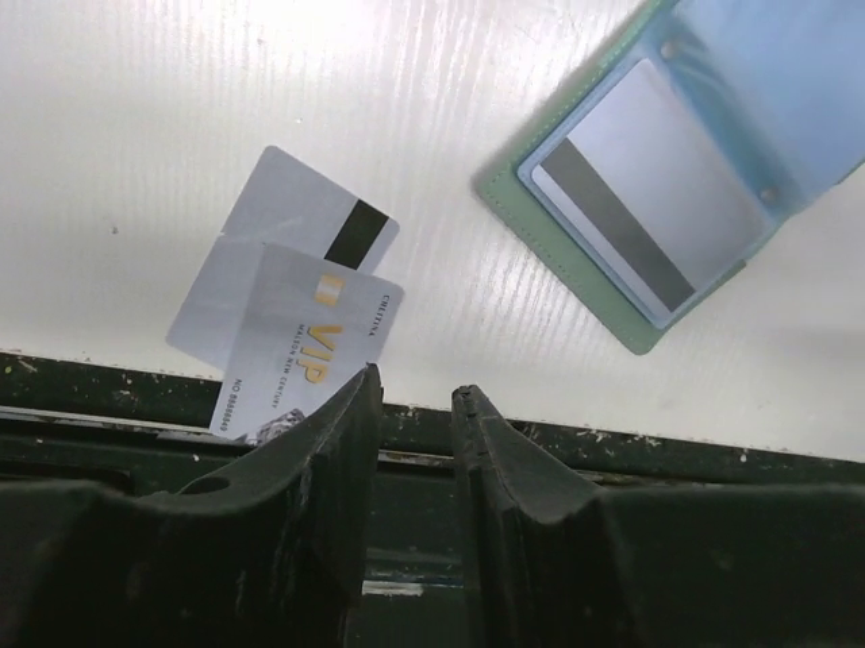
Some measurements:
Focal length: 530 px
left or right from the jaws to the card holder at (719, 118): right
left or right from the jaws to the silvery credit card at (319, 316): left
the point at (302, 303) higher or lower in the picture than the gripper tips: higher
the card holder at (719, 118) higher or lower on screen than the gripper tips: higher
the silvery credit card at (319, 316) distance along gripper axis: 5.2 cm
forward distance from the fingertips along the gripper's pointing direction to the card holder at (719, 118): 9.5 cm
